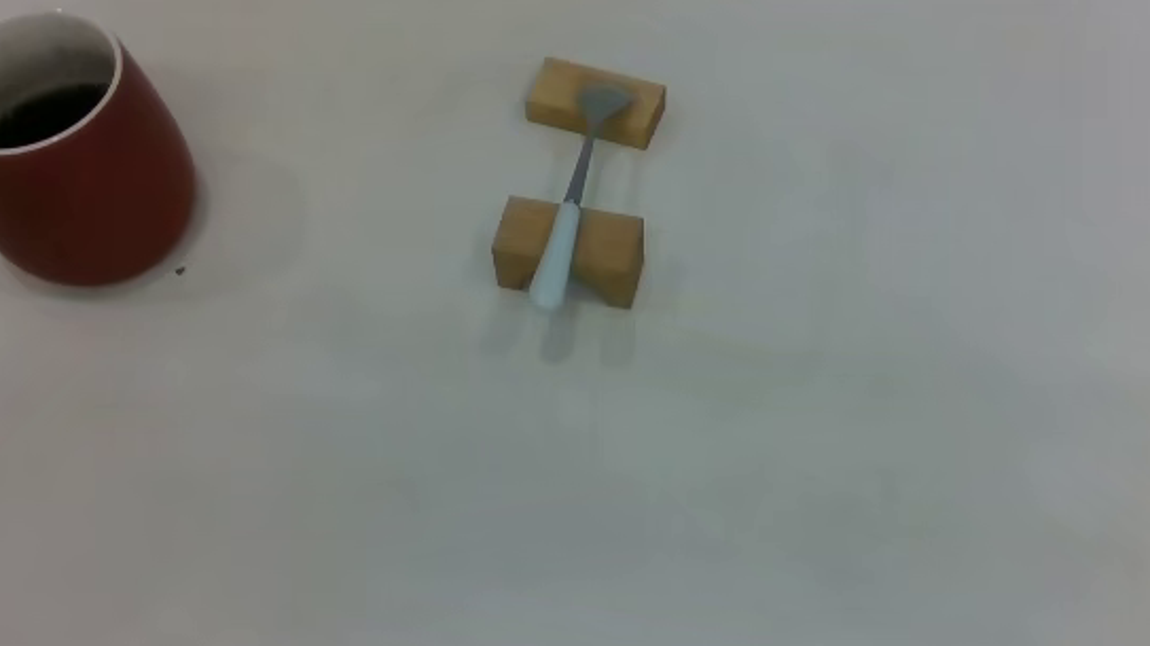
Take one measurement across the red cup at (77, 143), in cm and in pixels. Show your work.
Actual size ≈ 11.3 cm
Edge pixels: (77, 18), (77, 284)
Size in the image = 284 - 18 = 266 px
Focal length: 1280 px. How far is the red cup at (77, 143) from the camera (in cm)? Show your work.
Depth = focal length * actual size / size in the image = 1280 * 11.3 / 266 = 54.4 cm
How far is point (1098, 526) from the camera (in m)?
0.50
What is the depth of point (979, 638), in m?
0.47
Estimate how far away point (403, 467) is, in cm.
51.6
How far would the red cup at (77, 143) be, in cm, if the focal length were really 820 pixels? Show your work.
Depth = focal length * actual size / size in the image = 820 * 11.3 / 266 = 34.8 cm
